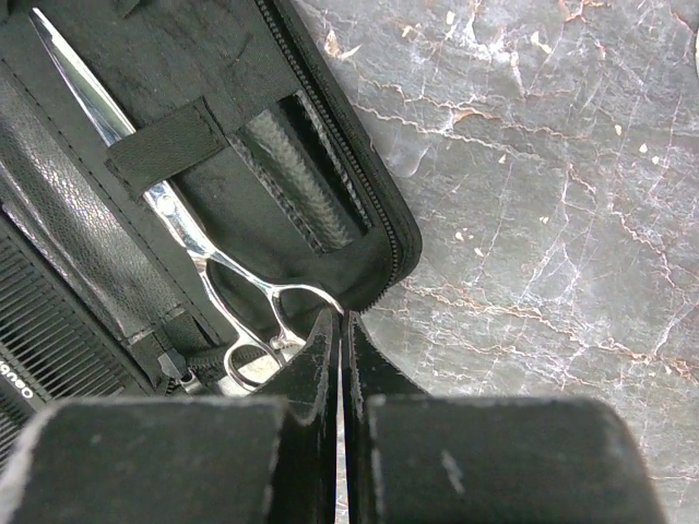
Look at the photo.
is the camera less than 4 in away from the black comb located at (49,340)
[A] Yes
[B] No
B
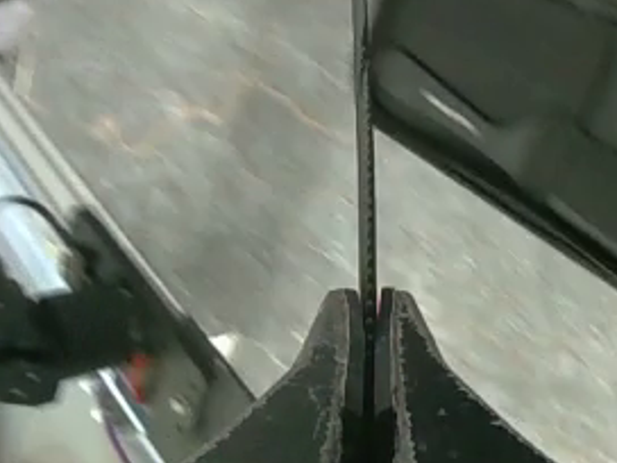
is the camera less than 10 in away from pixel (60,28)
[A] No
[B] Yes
A
